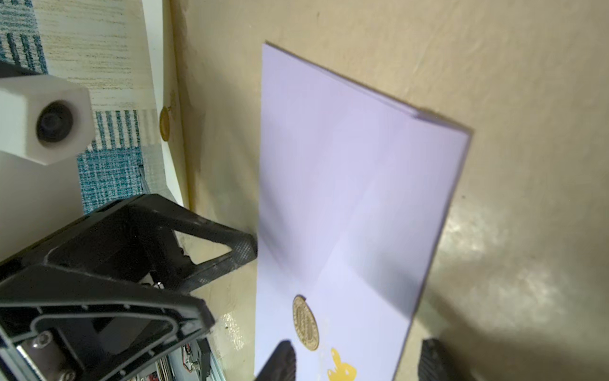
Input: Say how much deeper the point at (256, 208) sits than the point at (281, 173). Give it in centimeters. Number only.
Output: 3.5
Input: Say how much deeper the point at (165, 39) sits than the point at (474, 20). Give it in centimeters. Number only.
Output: 21.5
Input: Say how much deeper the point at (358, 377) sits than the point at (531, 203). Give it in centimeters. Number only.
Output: 7.1
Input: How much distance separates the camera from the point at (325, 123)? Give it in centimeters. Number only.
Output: 11.9
